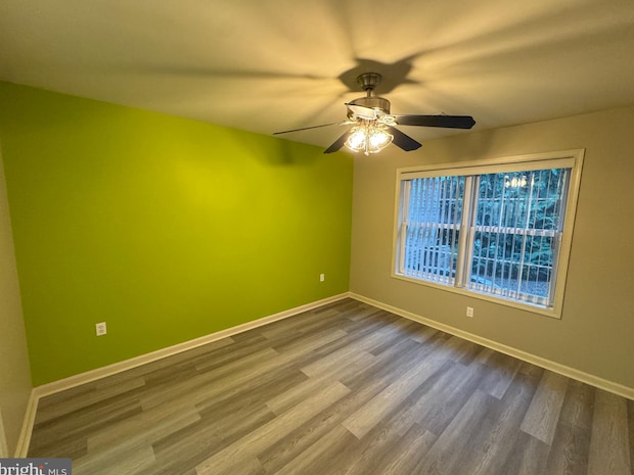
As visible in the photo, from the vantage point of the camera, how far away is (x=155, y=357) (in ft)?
8.24

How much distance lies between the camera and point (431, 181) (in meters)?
3.30

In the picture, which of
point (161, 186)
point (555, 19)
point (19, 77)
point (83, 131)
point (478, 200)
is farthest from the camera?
point (478, 200)

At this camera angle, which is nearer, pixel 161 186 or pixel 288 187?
pixel 161 186

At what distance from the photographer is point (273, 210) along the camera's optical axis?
325 cm

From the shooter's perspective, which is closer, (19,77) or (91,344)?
(19,77)

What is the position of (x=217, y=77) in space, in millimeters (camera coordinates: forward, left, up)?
(1733, 664, 1068)

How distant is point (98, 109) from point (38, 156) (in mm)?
554

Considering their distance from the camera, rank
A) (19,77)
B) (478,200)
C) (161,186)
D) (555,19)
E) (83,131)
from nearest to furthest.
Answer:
(555,19), (19,77), (83,131), (161,186), (478,200)

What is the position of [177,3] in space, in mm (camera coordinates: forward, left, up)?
(1101, 589, 987)

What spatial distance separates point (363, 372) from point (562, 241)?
220cm

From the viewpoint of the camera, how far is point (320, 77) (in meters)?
1.73

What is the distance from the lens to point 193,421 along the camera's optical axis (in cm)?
180

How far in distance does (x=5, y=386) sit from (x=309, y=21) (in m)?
2.43

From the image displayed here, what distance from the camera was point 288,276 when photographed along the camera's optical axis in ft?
11.5

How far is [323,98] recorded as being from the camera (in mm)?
2066

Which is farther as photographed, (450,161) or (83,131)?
(450,161)

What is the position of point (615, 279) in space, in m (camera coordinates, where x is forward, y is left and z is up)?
(2.14, -2.49, -0.35)

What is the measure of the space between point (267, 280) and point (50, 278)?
1.93 meters

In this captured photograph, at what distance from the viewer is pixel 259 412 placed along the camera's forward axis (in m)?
1.88

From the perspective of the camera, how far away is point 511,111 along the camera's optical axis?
2.24 metres

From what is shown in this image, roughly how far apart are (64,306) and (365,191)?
3558mm

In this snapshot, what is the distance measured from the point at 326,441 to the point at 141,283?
6.70 feet
